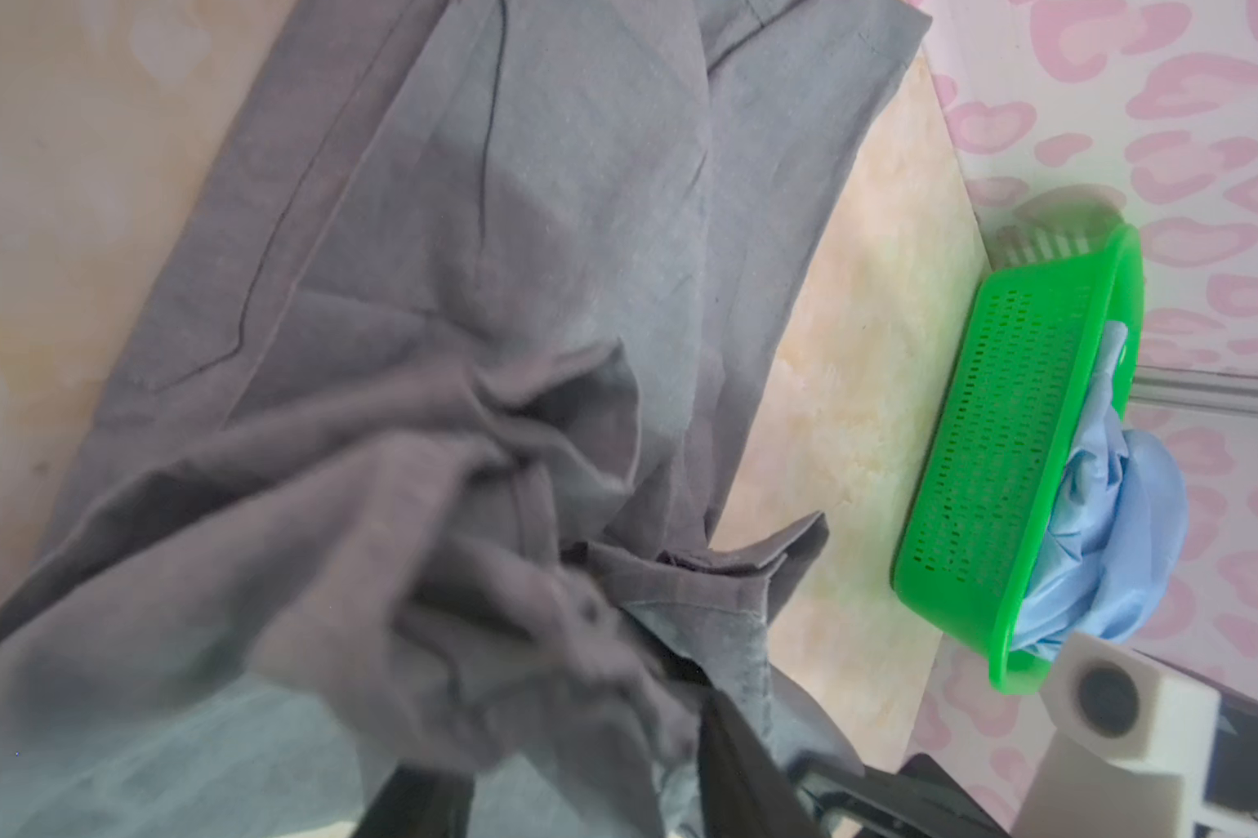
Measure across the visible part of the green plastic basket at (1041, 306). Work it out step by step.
True size ≈ 31.4 cm
Opposite edges: (963, 643), (1077, 255)
Size in the image = √((1077 - 963)² + (643 - 255)²) = 404 px
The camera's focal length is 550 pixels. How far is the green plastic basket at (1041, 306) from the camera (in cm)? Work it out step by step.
Depth = focal length × true size / size in the image = 550 × 31.4 / 404 = 42.7 cm
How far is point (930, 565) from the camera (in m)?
0.470
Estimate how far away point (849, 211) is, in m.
0.344
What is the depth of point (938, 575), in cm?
46.2
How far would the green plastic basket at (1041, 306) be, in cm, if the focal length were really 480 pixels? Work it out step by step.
Depth = focal length × true size / size in the image = 480 × 31.4 / 404 = 37.3 cm
